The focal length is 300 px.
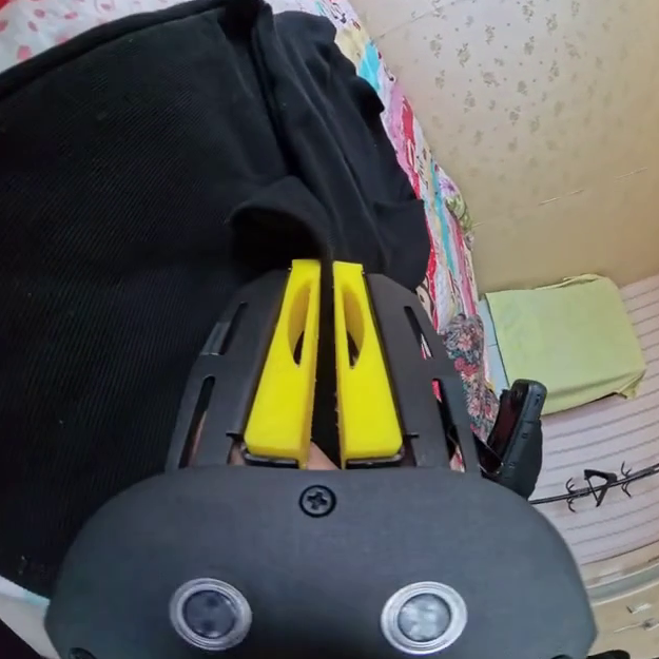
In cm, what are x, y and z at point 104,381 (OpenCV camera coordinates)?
(-7.9, 2.2, 8.9)

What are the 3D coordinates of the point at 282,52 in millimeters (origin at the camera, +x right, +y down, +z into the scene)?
(-45, -247, 190)

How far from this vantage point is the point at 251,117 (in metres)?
0.175

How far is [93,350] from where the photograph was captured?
8.6 centimetres

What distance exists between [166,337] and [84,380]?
0.038 m

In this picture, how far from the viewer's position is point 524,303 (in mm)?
2004

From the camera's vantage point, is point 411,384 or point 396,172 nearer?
point 411,384

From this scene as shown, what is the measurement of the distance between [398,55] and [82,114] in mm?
1450

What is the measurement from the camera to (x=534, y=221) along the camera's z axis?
154.5 cm

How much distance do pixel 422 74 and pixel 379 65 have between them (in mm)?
328

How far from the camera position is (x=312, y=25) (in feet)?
0.805

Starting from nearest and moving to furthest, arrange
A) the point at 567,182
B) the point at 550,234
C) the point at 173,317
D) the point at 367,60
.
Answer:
the point at 173,317 → the point at 367,60 → the point at 567,182 → the point at 550,234

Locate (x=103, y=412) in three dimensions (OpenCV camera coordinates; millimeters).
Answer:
(-78, 33, 87)

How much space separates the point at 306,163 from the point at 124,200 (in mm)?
142

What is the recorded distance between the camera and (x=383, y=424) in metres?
0.073

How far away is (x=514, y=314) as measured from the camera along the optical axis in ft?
6.619

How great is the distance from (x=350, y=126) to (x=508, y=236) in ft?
5.824

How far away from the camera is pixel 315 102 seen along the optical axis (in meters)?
0.238

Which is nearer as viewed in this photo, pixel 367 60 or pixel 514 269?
pixel 367 60

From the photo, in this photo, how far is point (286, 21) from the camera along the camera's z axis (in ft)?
0.696

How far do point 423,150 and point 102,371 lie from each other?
1393mm

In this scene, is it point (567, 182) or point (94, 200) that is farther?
point (567, 182)

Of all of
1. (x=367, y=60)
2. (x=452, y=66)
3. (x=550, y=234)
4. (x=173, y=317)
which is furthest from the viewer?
(x=550, y=234)
